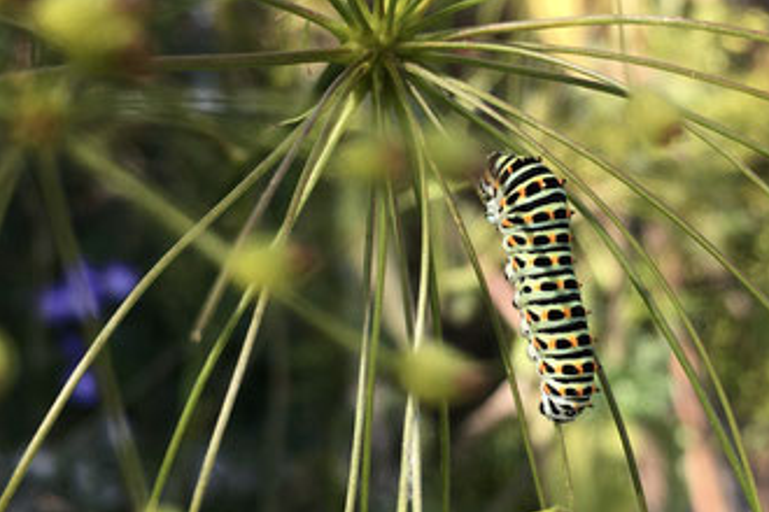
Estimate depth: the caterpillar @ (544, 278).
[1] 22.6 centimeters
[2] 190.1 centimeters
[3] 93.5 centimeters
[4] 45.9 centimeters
[1]
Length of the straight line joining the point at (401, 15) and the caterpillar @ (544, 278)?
3.3 centimeters.
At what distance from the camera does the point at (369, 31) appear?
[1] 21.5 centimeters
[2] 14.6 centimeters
[1]
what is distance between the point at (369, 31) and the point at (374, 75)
0.6 centimeters.
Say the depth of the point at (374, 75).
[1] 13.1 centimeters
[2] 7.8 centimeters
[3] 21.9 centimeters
[3]
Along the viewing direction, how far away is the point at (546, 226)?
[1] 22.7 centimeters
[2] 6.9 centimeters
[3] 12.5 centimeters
[1]
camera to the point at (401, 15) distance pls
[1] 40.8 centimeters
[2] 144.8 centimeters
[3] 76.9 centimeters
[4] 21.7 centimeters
[4]
